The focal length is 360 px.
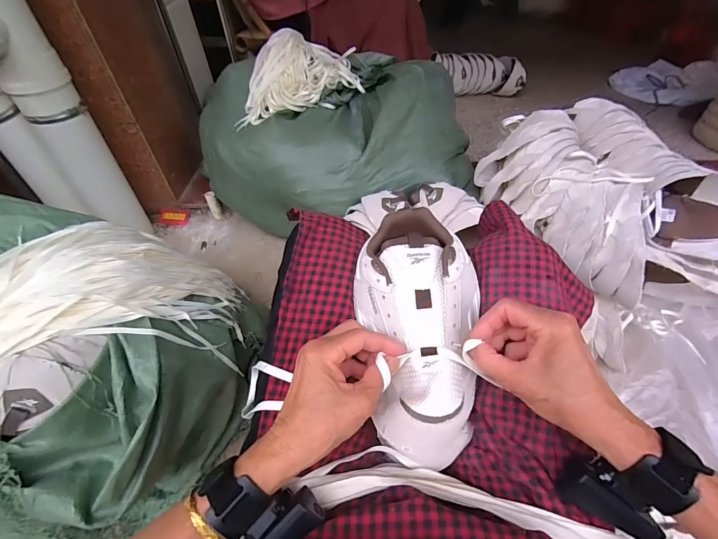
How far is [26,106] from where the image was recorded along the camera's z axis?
730mm

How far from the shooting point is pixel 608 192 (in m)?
0.664

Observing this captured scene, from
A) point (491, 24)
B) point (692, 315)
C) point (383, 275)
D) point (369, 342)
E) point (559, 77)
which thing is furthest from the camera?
point (491, 24)

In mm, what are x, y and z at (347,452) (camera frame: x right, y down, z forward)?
(-12, 182, 353)

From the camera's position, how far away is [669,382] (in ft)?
2.228

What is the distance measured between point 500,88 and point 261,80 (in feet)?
3.305

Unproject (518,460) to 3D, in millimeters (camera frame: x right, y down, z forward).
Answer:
(145, 173, 322)

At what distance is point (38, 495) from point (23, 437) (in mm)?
80

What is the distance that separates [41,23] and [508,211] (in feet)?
3.080

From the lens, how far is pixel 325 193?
0.770 metres

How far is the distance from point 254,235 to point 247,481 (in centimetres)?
84.7

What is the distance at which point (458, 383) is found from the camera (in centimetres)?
33.3

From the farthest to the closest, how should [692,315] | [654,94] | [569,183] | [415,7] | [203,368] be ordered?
[654,94], [415,7], [692,315], [569,183], [203,368]

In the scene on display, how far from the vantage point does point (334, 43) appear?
3.733 ft

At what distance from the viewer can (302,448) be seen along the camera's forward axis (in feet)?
0.880

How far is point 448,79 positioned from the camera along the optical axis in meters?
0.919

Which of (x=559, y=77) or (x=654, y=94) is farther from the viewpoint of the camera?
(x=559, y=77)

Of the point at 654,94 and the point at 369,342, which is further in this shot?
the point at 654,94

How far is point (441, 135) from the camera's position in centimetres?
88.5

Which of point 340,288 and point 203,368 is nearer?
point 340,288

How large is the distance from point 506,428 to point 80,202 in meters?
1.070

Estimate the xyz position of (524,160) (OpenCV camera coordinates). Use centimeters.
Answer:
(34.2, -22.4, 73.7)

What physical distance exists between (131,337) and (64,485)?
0.618 feet
